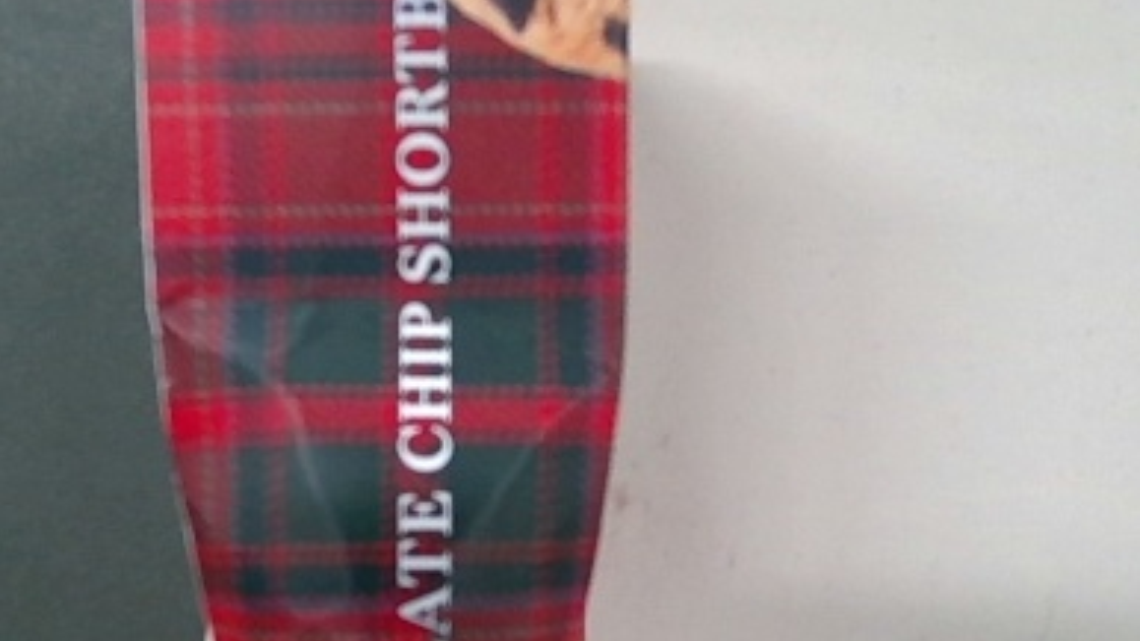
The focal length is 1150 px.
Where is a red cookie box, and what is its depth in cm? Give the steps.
Pixel: (382, 441)
Edges: (163, 410), (615, 410)
Size in pixels = 615 - 163 = 452 px
True size: about 2.9 cm
Depth = focal length * true size / size in pixels = 1150 * 2.9 / 452 = 7.4 cm
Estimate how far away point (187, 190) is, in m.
0.07
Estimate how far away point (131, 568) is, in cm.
20.5
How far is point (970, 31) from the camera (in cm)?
20.1
